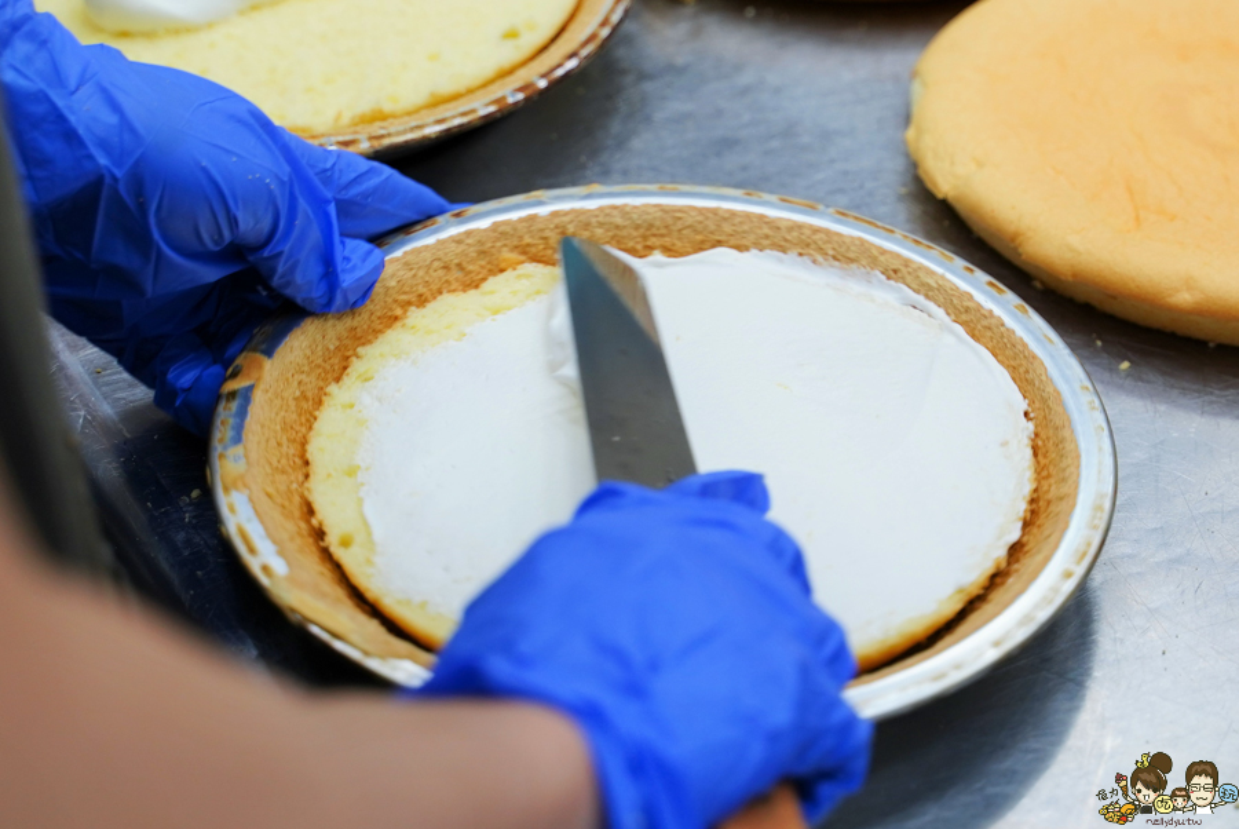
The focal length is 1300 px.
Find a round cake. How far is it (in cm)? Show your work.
Position in the image: (748, 397)
Edge pixels: (313, 435), (1029, 435)
Apparent span = 1029 - 313 = 716 px
Physical span ~ 20.0 cm
Depth = focal length * physical span / apparent span = 1300 * 20.0 / 716 = 36.3 cm
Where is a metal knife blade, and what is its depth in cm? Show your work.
Position in the image: (622, 372)
Edge pixels: (584, 240), (655, 485)
Apparent span = sqrt((655 - 584)**2 + (485 - 240)**2) = 255 px
Physical span ~ 6.9 cm
Depth = focal length * physical span / apparent span = 1300 * 6.9 / 255 = 35.2 cm
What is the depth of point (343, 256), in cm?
38.5
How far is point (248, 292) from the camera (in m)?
0.395
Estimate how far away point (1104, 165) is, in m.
0.452
